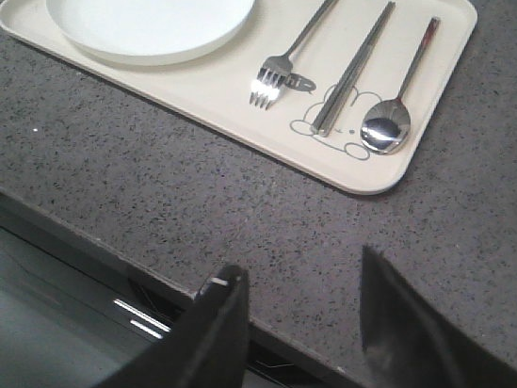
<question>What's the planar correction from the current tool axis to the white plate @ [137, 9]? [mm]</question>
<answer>Move the gripper 156 mm to the left and 57 mm up.</answer>
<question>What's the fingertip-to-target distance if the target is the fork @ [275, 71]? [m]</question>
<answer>0.294 m in a straight line.</answer>
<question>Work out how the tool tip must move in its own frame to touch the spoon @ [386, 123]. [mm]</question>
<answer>Measured from the fingertips in the gripper frame, the spoon @ [386, 123] lies 64 mm to the right, 24 mm down and 255 mm forward.</answer>
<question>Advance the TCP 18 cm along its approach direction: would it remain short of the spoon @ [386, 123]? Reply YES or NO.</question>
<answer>YES</answer>
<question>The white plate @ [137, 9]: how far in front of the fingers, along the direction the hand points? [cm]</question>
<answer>Around 35.9 cm forward.</answer>
